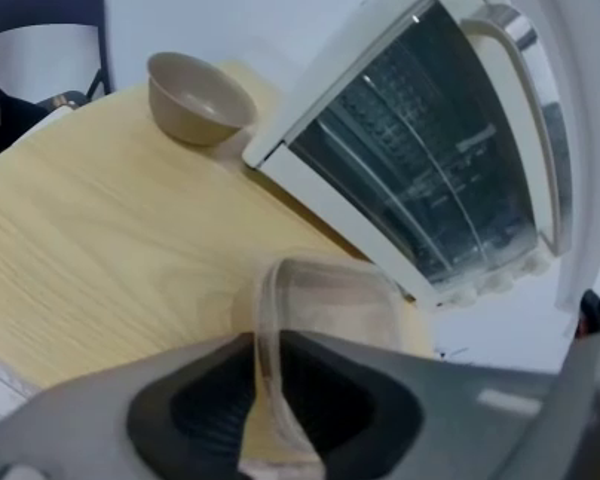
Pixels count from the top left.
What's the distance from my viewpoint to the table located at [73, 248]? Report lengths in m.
~0.094 m

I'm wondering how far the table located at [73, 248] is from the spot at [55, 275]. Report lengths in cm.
~2.0 cm

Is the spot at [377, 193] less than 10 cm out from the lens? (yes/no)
No

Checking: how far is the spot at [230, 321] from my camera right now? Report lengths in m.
~0.149 m

